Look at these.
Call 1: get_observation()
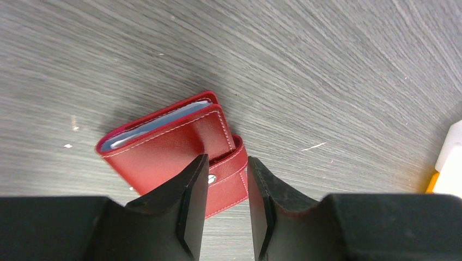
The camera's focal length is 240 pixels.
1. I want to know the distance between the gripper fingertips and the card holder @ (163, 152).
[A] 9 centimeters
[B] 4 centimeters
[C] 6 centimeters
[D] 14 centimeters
B
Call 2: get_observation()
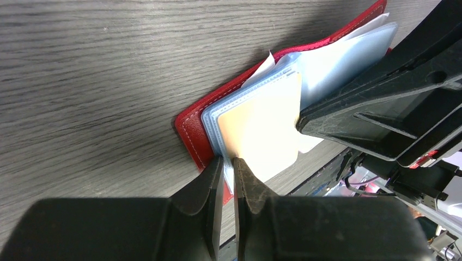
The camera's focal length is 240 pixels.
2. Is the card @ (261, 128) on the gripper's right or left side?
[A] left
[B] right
B
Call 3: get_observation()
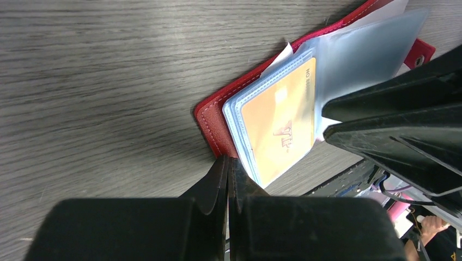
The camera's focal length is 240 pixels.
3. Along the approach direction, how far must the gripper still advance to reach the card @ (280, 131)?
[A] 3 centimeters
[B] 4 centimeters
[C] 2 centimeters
C
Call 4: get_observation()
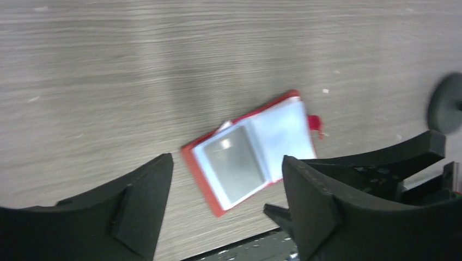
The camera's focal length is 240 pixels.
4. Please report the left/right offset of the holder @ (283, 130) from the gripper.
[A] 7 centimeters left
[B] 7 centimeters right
B
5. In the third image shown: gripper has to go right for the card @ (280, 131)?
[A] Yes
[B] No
A
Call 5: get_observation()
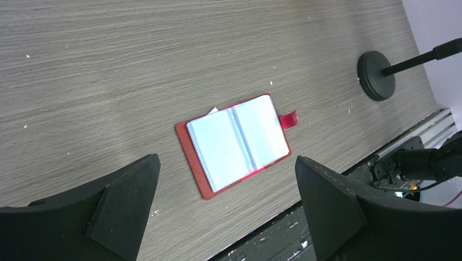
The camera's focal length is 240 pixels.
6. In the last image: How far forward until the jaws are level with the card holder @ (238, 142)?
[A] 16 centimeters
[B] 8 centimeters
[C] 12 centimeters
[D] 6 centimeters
C
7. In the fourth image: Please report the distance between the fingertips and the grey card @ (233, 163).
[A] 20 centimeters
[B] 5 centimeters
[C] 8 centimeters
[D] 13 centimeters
D
